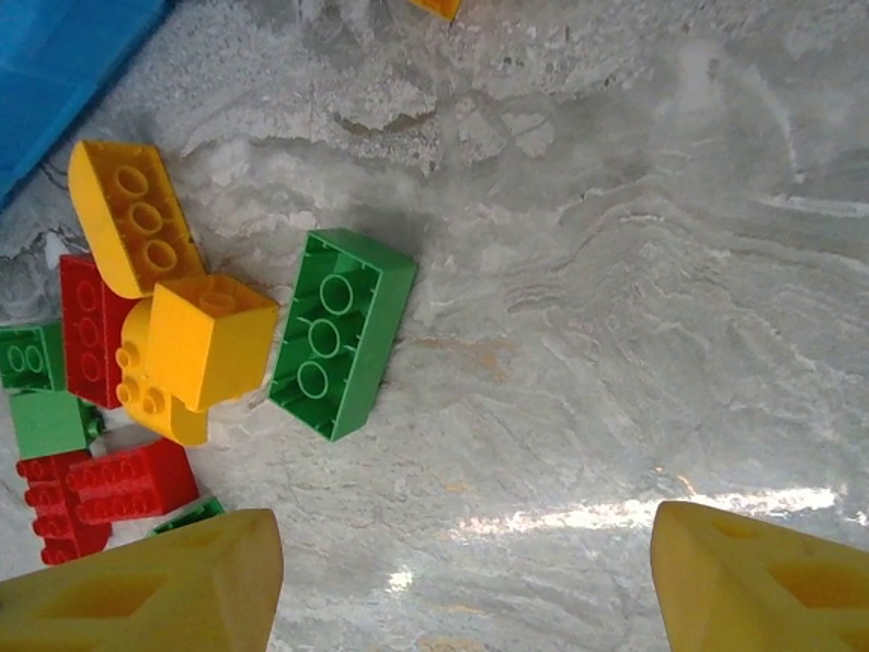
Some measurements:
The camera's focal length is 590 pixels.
Operator: Relative to the green brick near (55, 423), is steering to the right a move away from or toward it?
Robot: Away from.
Operator: A helper must lay a rope straight from the camera to one object. Which requires the longest rope, the green brick near (55, 423) or the green lego near (353, 287)?
Robot: The green brick.
